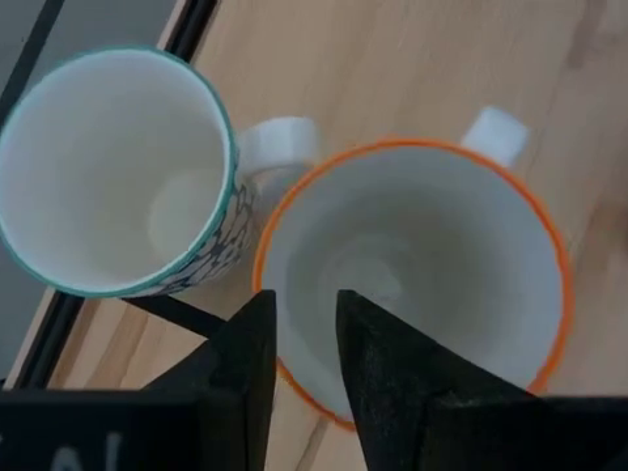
- How far do the fingertips need to slide left or right to match up with the teal-rimmed mug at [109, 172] in centimetres? Answer in a sentence.
- My estimate is 7.1 centimeters to the left.
- If the end effector travels 9 centimeters straight along where it's pointed, does it stop short of the teal-rimmed mug?
- no
- For pointing straight at the teal-rimmed mug, is the needed shift up or down in the camera frame? Tell me briefly.
- Up, in the image.
